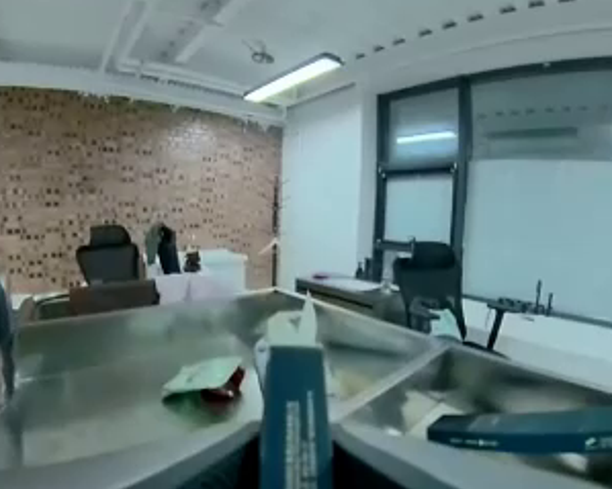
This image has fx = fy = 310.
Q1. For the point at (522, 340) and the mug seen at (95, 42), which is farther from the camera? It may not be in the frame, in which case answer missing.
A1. missing

Q2. Camera-to-point at (332, 287) range? A rough figure will do. Say it as you would aloud.
A2. two hundred thirty-two centimetres

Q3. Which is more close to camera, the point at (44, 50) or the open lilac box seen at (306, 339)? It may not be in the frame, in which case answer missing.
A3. missing

Q4. Locate a slim dark blue box with one point. It may not be in the frame, in which case answer missing.
A4. (295, 479)

Q5. camera to the point at (537, 275) distance pls
A rough figure will do. Say it as you would aloud.
A5. two hundred twenty-nine centimetres

